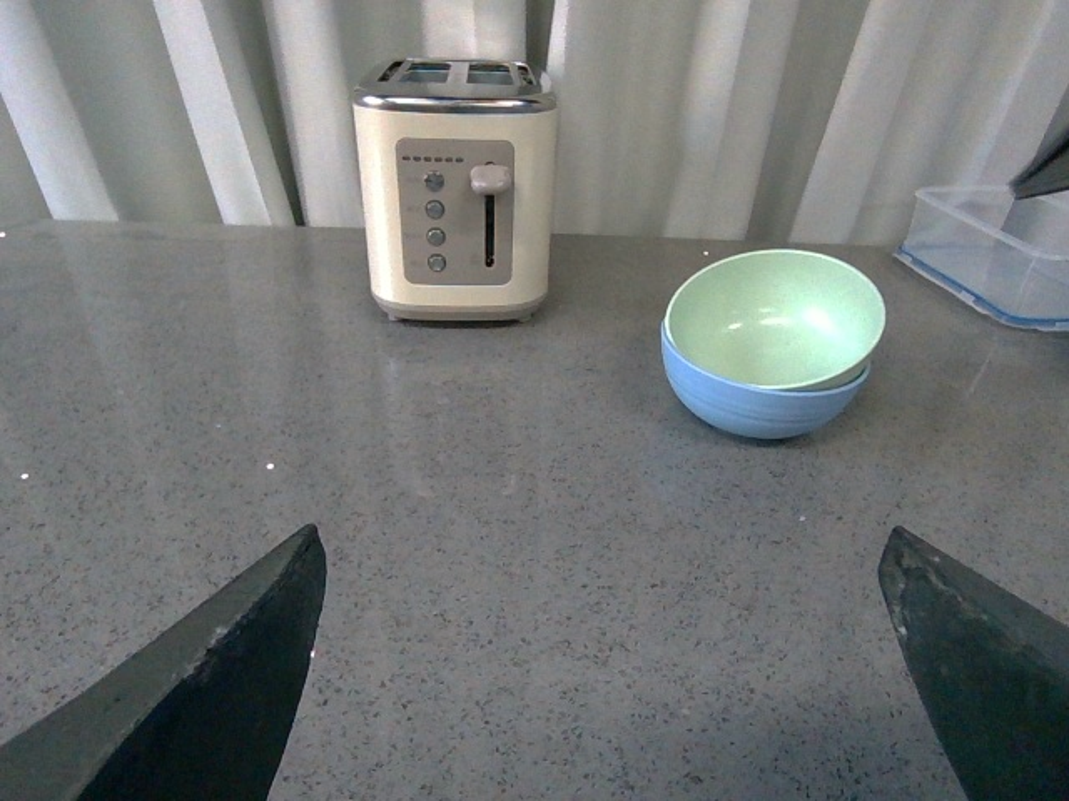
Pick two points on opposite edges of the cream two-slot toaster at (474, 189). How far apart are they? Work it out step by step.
Physical size ≈ 14.1 cm
Edges: (363, 189), (552, 189)
Size in pixels = 552 − 363 = 189 px
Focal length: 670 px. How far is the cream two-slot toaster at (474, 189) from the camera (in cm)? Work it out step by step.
Depth = focal length × physical size / size in pixels = 670 × 14.1 / 189 = 50.0 cm
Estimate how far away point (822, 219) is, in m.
0.775
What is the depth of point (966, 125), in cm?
73.2
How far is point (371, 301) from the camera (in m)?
0.603
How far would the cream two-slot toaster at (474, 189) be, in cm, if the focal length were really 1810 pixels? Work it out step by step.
Depth = focal length × physical size / size in pixels = 1810 × 14.1 / 189 = 135.0 cm
